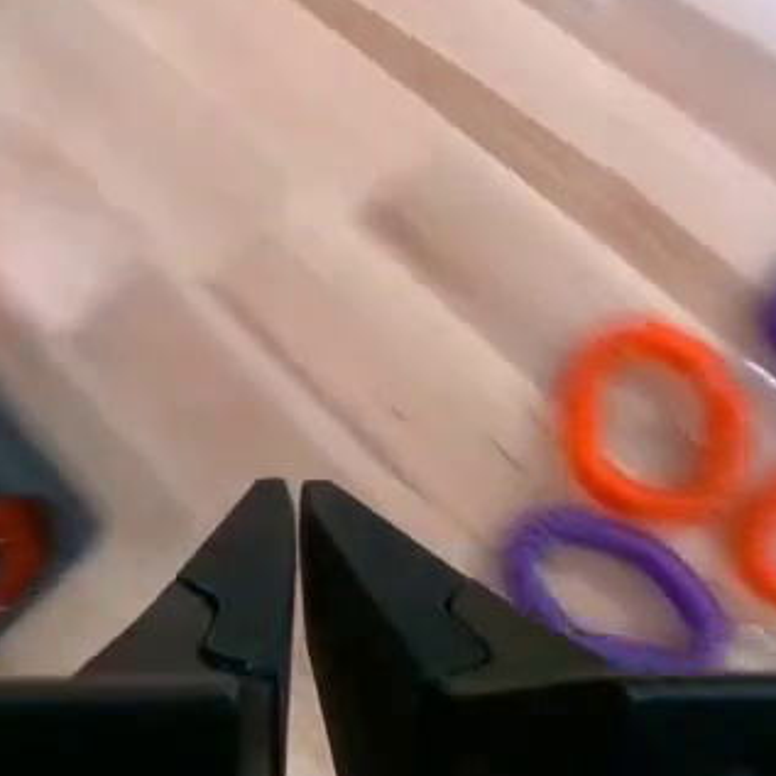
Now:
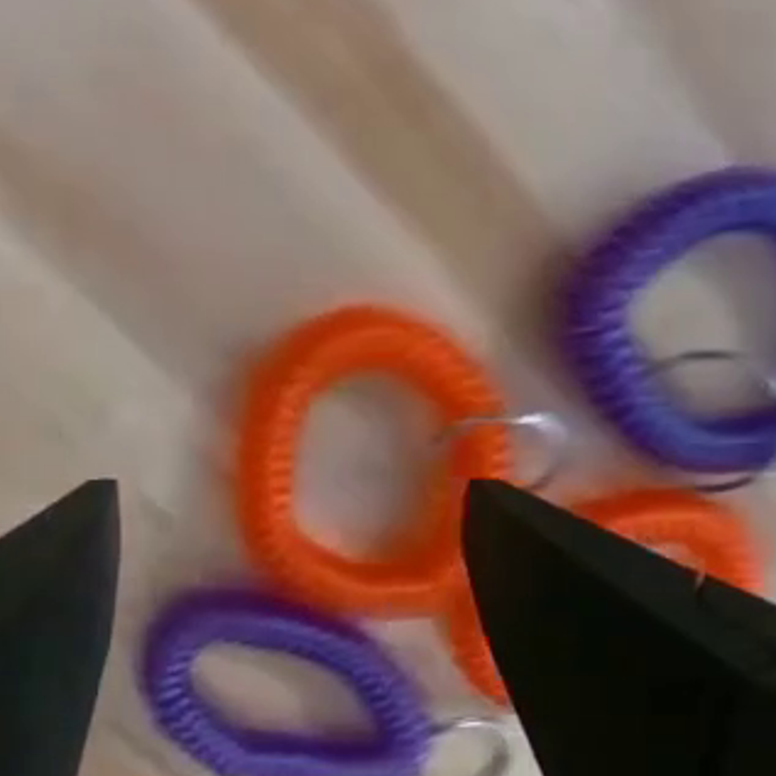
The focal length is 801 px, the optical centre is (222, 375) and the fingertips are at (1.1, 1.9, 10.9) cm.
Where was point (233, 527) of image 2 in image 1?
[561, 467]
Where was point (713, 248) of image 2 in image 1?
out of view
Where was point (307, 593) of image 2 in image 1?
[616, 510]
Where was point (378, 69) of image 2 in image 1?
[630, 210]
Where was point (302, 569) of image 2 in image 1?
[612, 484]
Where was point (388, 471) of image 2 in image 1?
[665, 430]
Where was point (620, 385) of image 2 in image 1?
out of view
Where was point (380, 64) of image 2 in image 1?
[630, 207]
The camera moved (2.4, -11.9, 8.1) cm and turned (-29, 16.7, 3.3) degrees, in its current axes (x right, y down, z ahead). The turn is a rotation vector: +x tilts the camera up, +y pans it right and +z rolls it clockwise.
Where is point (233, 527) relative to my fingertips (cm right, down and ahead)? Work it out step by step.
Same point in image 1: (561, 467)
Lens distortion: small
Without the rotation = (561, 467) rotated by (29, -16.7, -3.3) degrees = (313, 37)
Disparity in y = 37 - 527 = -490 px
Pixels from centre = 37 - 375 = -338 px
Depth = (focal length * move down - pixels from centre * move ahead) / disparity = (801 * (-11.9) - (-338) * 8.1) / (-490) = (-9531.9 - (-2737.8)) / (-490) = -6794.1 / (-490) = 13.9 cm
Right of the camera = (x - centre x) * depth / focal length = (233 - 222) * 13.9 / 801 = 0.2 cm
Down from the camera = (y - centre y) * depth / focal length = (527 - 375) * 13.9 / 801 = 2.6 cm
From the fingertips = (right, down, depth) - fingertips = (0.2, 2.6, 13.9) - (1.1, 1.9, 10.9) = (-0.9, 0.7, 3.0) cm
Between the fingers? no
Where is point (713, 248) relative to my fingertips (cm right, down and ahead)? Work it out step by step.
Same point in image 1: out of view, so can't triangulate
Depth ≈ 12.6 cm
Right of the camera = (x - centre x) * depth / focal length = (713 - 222) * 12.6 / 801 = 7.7 cm
Down from the camera = (y - centre y) * depth / focal length = (248 - 375) * 12.6 / 801 = -2.0 cm
From the fingertips = (right, down, depth) - fingertips = (7.7, -2.0, 12.6) - (1.1, 1.9, 10.9) = (6.6, -3.9, 1.7) cm
Between the fingers? no
